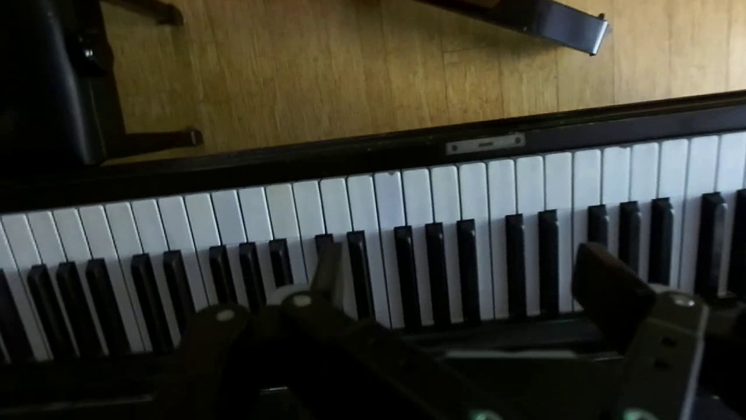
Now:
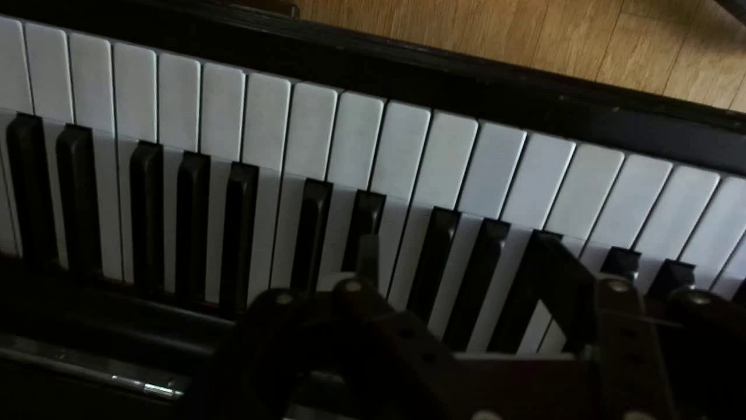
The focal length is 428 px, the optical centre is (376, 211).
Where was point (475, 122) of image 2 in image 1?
[206, 194]
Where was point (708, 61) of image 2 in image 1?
[525, 65]
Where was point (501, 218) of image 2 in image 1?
[247, 241]
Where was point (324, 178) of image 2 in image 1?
[142, 253]
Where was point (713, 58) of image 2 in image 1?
[527, 61]
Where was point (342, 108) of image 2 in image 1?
[134, 210]
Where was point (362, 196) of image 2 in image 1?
[165, 255]
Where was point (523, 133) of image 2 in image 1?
[233, 191]
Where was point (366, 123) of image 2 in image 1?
[150, 214]
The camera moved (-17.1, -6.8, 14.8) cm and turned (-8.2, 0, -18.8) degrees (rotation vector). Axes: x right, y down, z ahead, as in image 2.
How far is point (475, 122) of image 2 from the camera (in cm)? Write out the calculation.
In image 1: (206, 194)
Lens distortion: small
With the camera's turn undone = (206, 194) rotated by (8.2, 0, 18.8) degrees = (227, 77)
Shift in x = 227 − 475 = -248 px
Pixels from centre = 227 − 376 = -149 px
Depth = (focal length × move right − pixels from centre × move ahead) ÷ shift = (428 × (-17.1) − (-149) × 14.8) ÷ (-248) = (-7318.8 − (-2205.2)) ÷ (-248) = -5113.6 ÷ (-248) = 20.6 cm
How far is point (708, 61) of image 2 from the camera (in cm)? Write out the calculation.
In image 1: (525, 65)
Lens distortion: small
With the camera's turn undone = (525, 65) rotated by (8.2, 0, 18.8) degrees = (584, 54)
Shift in x = 584 − 708 = -124 px
Pixels from centre = 584 − 376 = 208 px
Depth = (focal length × move right − pixels from centre × move ahead) ÷ shift = (428 × (-17.1) − 208 × 14.8) ÷ (-124) = (-7318.8 − 3078.4) ÷ (-124) = -10397.2 ÷ (-124) = 83.8 cm
